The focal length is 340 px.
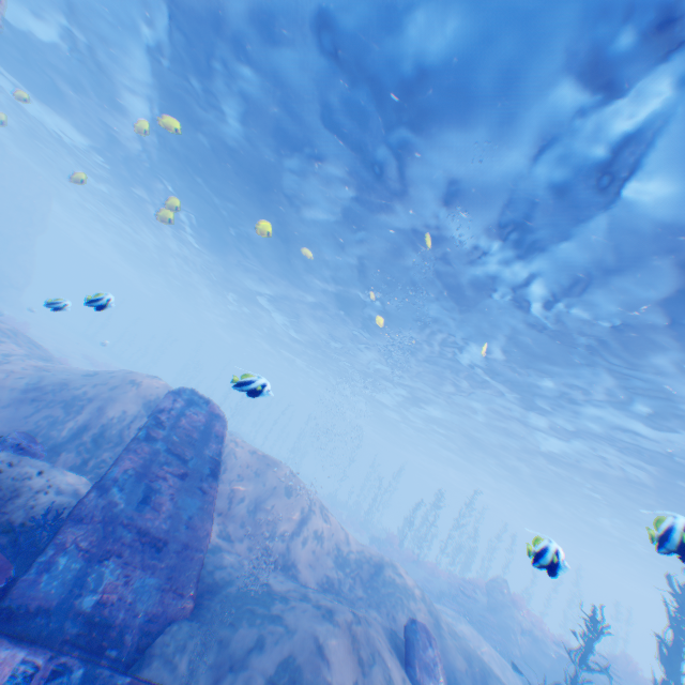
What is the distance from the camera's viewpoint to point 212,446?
862 cm

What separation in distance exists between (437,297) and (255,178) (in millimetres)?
9785

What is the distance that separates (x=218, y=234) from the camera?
23.6 metres

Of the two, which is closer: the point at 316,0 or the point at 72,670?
the point at 72,670

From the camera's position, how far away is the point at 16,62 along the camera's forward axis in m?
18.2

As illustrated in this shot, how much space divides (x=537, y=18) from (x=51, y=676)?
11.8 meters

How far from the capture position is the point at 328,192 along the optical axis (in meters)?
13.5

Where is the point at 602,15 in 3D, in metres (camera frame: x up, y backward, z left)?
(5.49, -5.75, -4.36)

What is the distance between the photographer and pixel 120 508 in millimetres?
6305

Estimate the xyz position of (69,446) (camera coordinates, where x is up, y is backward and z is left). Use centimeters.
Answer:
(-273, -896, 715)

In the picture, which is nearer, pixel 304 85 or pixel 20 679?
pixel 20 679

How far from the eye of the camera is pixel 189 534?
22.3 ft

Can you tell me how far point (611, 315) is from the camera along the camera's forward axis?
1106 cm

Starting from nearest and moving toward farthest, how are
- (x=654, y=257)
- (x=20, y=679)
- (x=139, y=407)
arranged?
(x=20, y=679) → (x=654, y=257) → (x=139, y=407)

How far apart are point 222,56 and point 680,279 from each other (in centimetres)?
1457

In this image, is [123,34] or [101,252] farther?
[101,252]

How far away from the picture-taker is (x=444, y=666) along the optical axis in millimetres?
8539

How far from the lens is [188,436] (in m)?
8.38

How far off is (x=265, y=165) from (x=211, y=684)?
1539 cm

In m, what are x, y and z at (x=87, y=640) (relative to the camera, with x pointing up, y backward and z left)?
(-4.24, -4.88, 3.63)

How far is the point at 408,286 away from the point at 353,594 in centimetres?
1203

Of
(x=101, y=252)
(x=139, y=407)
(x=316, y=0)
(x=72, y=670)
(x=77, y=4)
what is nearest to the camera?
(x=72, y=670)

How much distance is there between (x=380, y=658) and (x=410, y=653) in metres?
1.14
